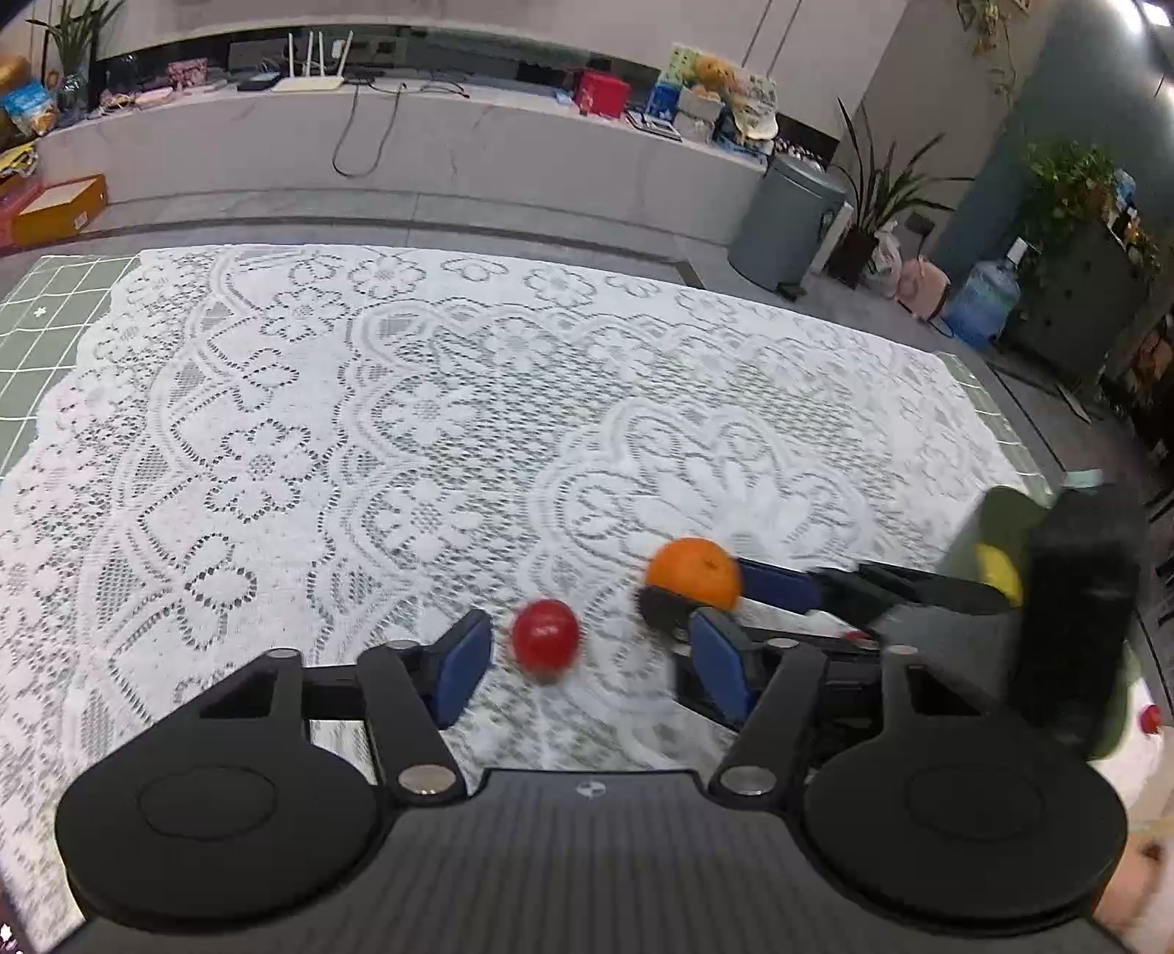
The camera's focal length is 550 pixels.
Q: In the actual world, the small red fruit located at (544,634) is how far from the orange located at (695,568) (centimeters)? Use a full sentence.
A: Taking depth into account, the small red fruit located at (544,634) and the orange located at (695,568) are 7.4 cm apart.
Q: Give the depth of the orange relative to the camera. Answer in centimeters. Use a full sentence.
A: The distance between the lens and the orange is 24.2 cm.
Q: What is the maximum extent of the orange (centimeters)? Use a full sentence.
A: In real life, the orange is about 4.3 cm long.
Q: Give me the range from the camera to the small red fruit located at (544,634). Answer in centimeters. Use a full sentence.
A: The range from the camera to the small red fruit located at (544,634) is 21.7 cm.
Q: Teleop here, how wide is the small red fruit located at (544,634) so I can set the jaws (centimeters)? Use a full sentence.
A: Edge to edge, the small red fruit located at (544,634) spans 2.8 cm.
